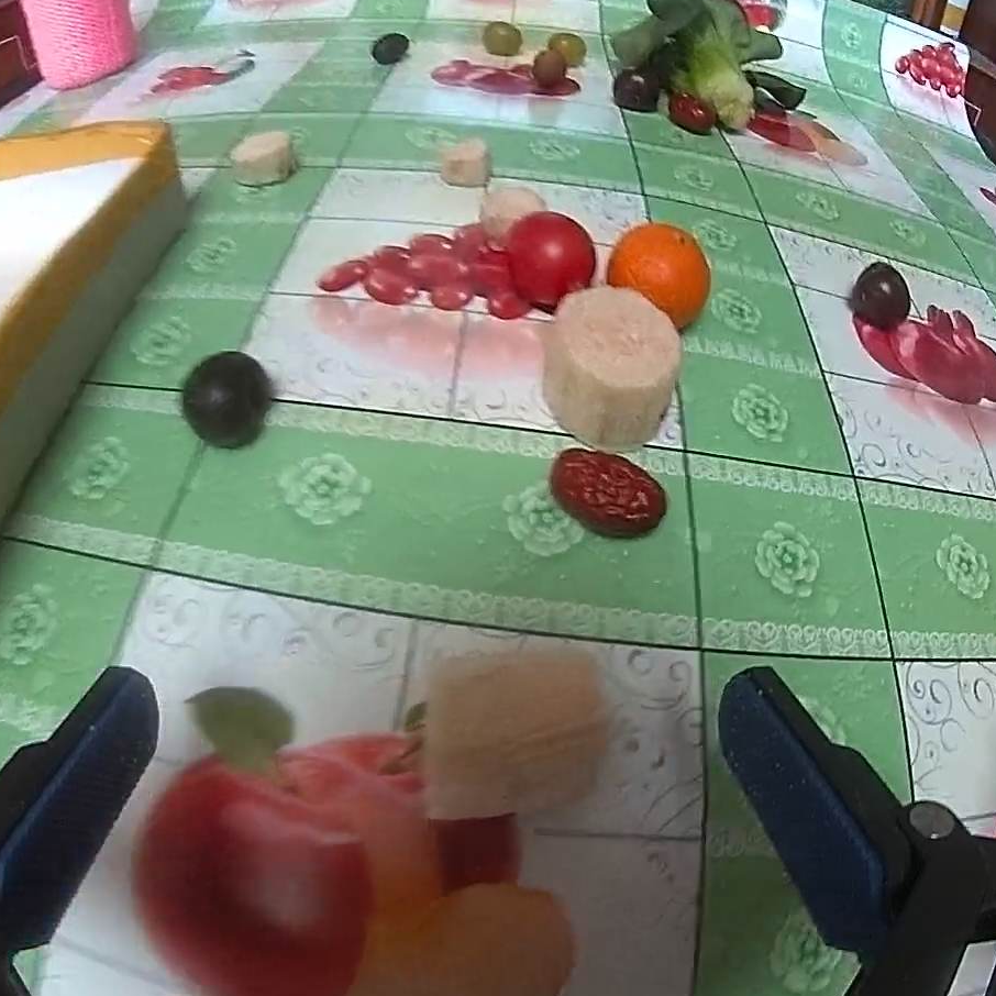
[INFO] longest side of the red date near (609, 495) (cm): 3.0
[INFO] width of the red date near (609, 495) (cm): 1.9
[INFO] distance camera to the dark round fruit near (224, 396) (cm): 17.0
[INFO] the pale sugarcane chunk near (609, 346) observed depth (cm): 16.8
